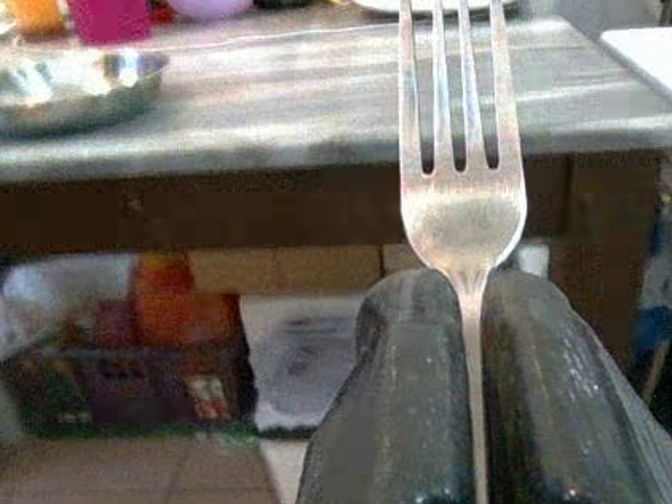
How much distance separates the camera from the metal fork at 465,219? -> Around 11.6 cm.
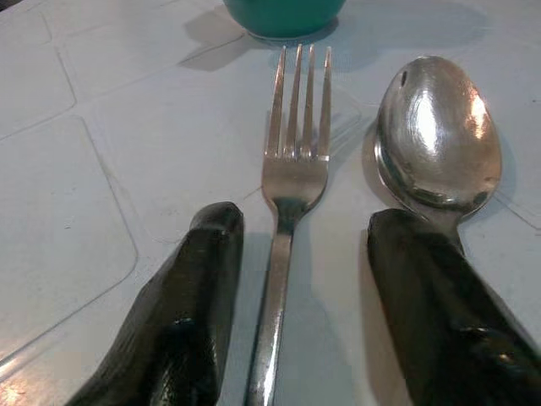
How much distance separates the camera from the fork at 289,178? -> Around 12.4 cm.
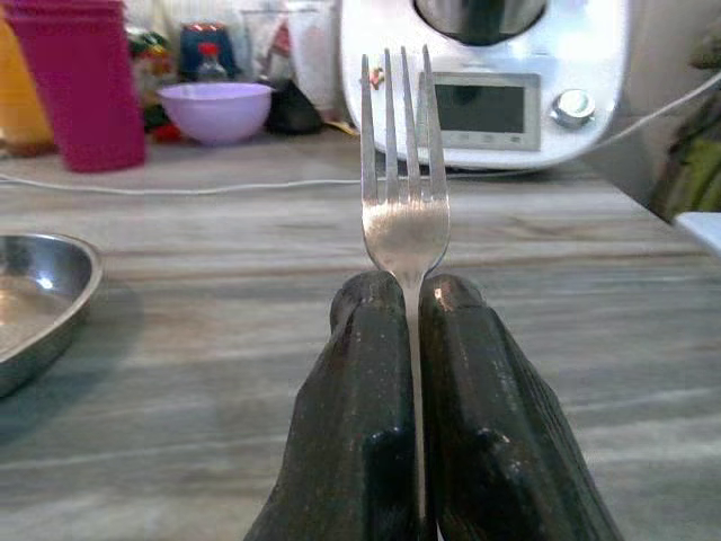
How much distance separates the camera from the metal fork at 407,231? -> Around 11.8 cm.
